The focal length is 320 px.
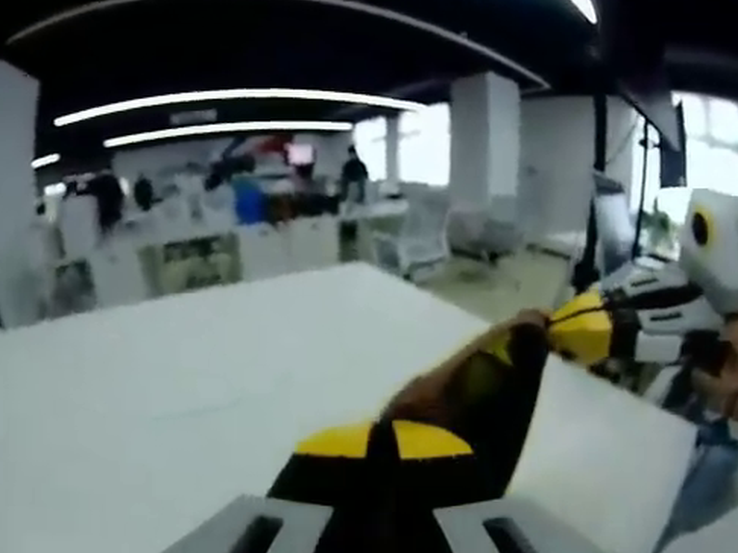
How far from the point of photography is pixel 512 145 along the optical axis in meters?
3.910

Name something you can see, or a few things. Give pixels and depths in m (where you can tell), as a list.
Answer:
- soft black-and-yellow fabric garment (480, 385)
- white tabletop (154, 415): 0.411 m

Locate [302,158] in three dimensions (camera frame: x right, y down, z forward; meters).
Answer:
(-1.084, -1.921, 4.958)

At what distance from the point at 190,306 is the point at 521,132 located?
5080 millimetres

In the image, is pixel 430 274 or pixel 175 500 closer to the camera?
pixel 175 500

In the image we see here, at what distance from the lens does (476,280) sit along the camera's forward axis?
3.363 meters

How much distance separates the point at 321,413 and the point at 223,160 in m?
5.769

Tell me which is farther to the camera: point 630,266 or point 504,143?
point 504,143

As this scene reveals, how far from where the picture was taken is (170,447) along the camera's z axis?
0.354 metres

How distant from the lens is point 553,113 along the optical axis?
376.5 centimetres

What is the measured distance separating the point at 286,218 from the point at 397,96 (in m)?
3.997

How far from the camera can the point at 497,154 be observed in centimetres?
380.5

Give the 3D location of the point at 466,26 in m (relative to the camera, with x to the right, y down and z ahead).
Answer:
(1.042, -2.759, 2.638)

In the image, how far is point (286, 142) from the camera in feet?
17.807

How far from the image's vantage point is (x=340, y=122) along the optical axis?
566.0cm

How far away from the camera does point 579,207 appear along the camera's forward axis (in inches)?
149.37

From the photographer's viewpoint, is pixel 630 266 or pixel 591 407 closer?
pixel 591 407

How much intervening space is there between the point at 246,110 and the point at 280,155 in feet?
3.700
